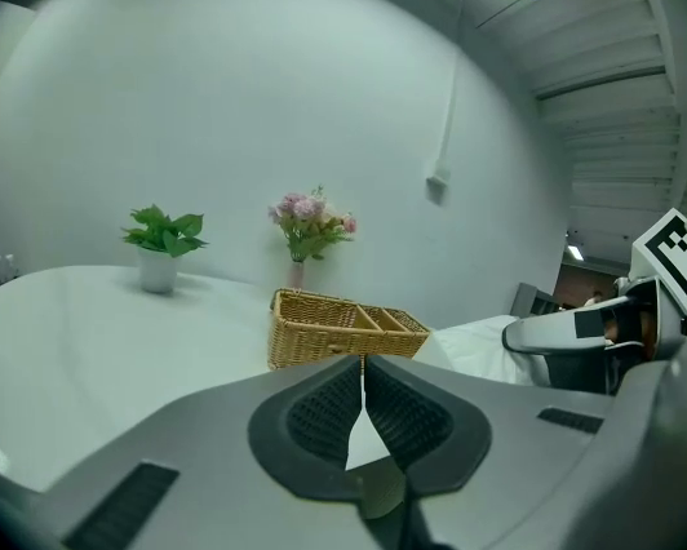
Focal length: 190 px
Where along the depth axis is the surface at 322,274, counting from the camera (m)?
0.695 metres

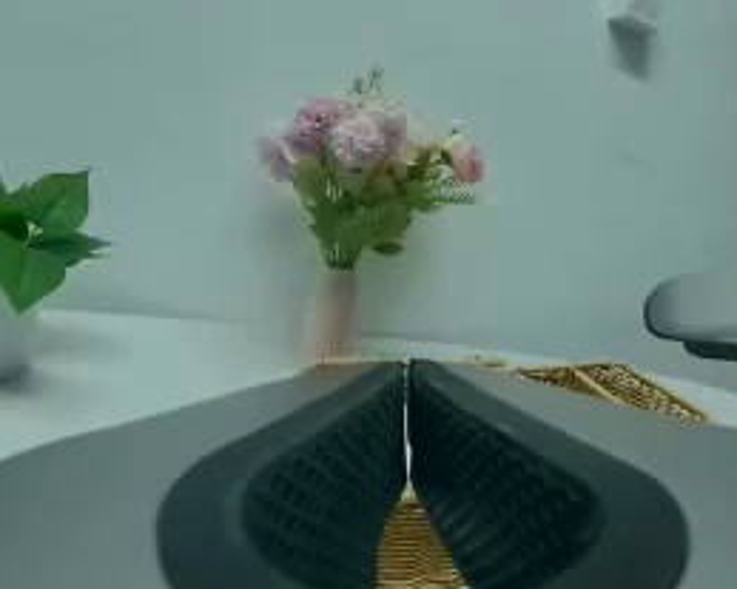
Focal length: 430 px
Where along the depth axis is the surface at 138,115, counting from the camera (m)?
0.475 metres

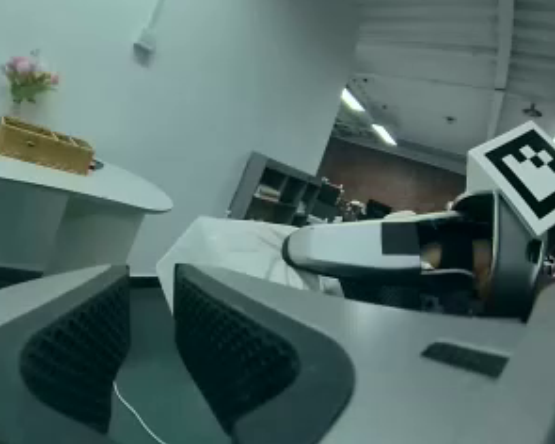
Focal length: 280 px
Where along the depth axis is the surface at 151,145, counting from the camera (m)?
1.358 metres

